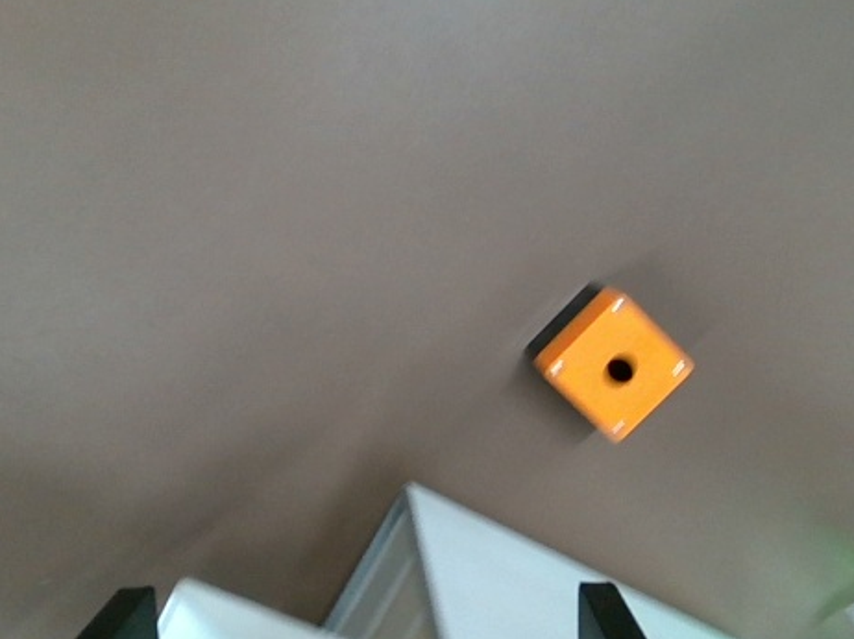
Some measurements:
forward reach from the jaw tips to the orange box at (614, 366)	33.4 centimetres
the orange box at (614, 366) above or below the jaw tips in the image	above
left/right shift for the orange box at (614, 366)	right 15.3 centimetres
